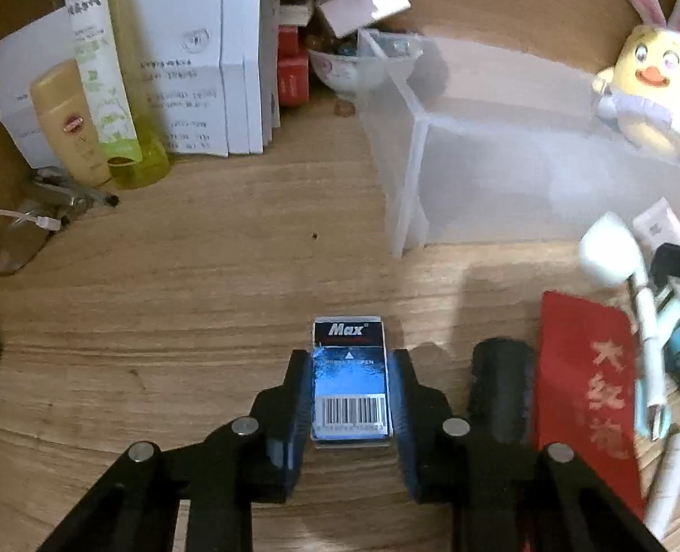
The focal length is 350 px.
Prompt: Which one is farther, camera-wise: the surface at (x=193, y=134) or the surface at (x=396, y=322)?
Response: surface at (x=193, y=134)

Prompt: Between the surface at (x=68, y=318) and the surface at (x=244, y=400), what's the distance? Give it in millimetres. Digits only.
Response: 115

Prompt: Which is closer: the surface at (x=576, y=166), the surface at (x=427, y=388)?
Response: surface at (x=427, y=388)

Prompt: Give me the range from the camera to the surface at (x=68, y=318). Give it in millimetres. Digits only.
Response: 147

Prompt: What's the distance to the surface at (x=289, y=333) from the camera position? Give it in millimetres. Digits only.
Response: 148

